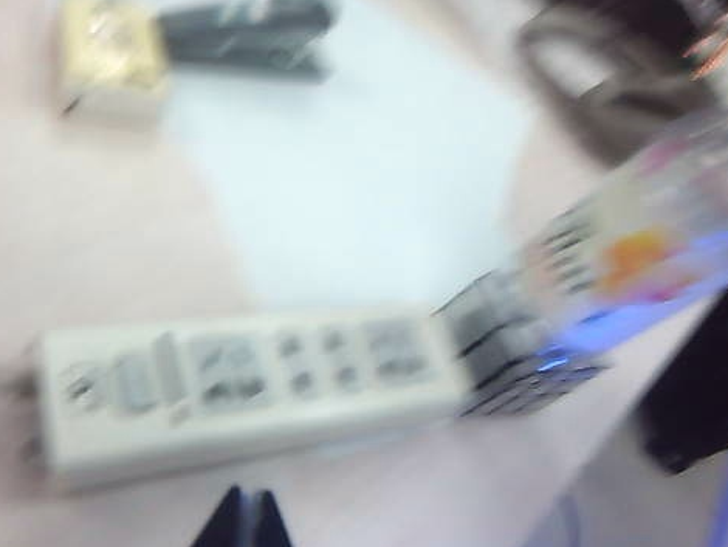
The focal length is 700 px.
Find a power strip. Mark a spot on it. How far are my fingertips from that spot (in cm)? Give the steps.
Where the fingertips would meet: pixel (249, 502), depth ~ 9.5 cm
Power strip: pixel (144, 400), depth ~ 27.0 cm
Ahead = object depth - fingertip depth = 27.0 - 9.5 = 17.5 cm
Right of the fingertips ~ -5.7 cm
Down from the fingertips ~ 3.1 cm
Distance = sqrt(ahead**2 + right**2 + down**2) = sqrt(17.5**2 + (-5.7)**2 + 3.1**2) = 18.7 cm
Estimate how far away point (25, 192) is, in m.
0.345
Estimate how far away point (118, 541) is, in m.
0.269
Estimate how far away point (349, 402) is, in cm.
31.3
